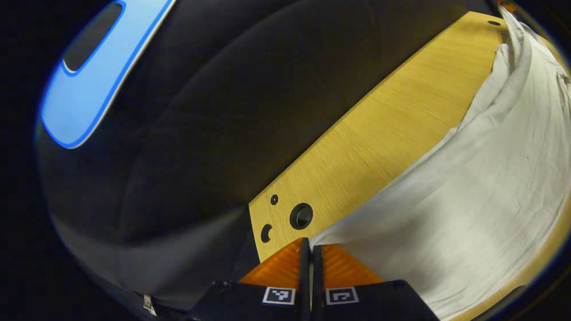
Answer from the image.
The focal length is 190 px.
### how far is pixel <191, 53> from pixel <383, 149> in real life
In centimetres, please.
Close to 30.3 cm.

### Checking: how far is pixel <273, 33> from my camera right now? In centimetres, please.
Close to 16.4 cm.

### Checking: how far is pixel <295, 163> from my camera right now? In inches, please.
It's 15.4 in away.

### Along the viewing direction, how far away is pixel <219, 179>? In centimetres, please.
Roughly 31.2 cm from the viewpoint.

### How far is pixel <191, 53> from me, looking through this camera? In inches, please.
Estimated at 5.8 in.

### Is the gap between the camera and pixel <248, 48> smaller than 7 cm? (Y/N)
N

